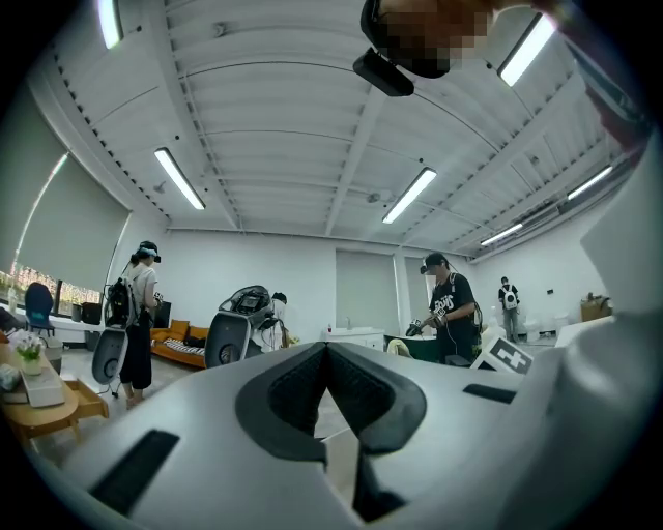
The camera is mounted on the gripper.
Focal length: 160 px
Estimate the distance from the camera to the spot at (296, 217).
About 289 centimeters.
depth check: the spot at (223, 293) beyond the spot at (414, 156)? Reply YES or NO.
YES.
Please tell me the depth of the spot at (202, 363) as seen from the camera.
169 centimeters from the camera.
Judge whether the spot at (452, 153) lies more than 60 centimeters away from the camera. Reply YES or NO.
YES.
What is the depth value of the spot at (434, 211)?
About 251 centimeters.
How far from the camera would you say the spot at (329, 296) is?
The spot at (329, 296) sits about 299 centimeters away.
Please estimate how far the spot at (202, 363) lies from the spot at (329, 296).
Roughly 243 centimeters.
